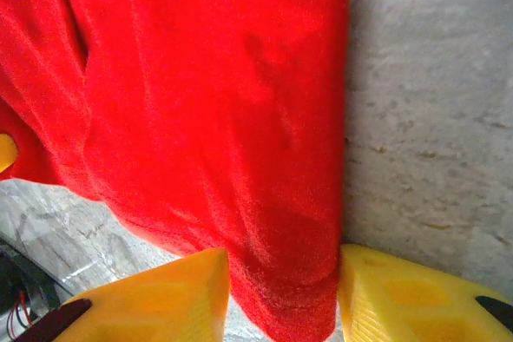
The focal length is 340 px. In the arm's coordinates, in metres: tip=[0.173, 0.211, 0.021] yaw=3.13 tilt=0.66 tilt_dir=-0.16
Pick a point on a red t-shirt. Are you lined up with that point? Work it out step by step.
Red t-shirt: at (208, 99)
Where the gripper would land if lowered straight down: (282, 262)
Error right in the image: about -0.024 m
Error up in the image: about 0.043 m
Image right, in the arm's axes = (cos(yaw), sin(yaw)) = (cos(3.13), sin(3.13)) = (-1.000, 0.012)
Image up, in the arm's axes = (-sin(yaw), cos(yaw)) = (-0.012, -1.000)
Move = error right * image right + error up * image up = -0.024 * (-1.000, 0.012) + 0.043 * (-0.012, -1.000) = (0.023, -0.043) m
New position = tip + move = (0.173, 0.211) + (0.023, -0.043) = (0.196, 0.168) m
Distance to move = sqrt(0.023^2 + (-0.043)^2) = 0.049 m
Lined up (within 0.02 m)? 0.049 >= 0.02, so no
